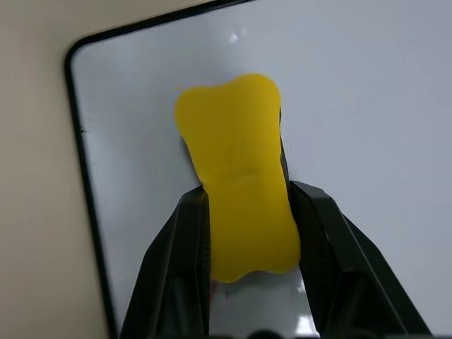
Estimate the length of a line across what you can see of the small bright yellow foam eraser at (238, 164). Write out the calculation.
Actual size ~ 6.0 cm
Edges: (222, 84), (260, 270)
Size in the image = sqrt((260 - 222)**2 + (270 - 84)**2) = 190 px
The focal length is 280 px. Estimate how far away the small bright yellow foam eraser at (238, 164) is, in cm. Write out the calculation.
Depth = focal length * actual size / size in the image = 280 * 6.0 / 190 = 8.8 cm
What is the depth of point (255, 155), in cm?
8.8
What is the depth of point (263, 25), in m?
0.121
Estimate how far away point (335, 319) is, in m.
0.067
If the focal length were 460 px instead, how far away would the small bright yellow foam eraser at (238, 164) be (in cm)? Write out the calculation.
Depth = focal length * actual size / size in the image = 460 * 6.0 / 190 = 14.5 cm
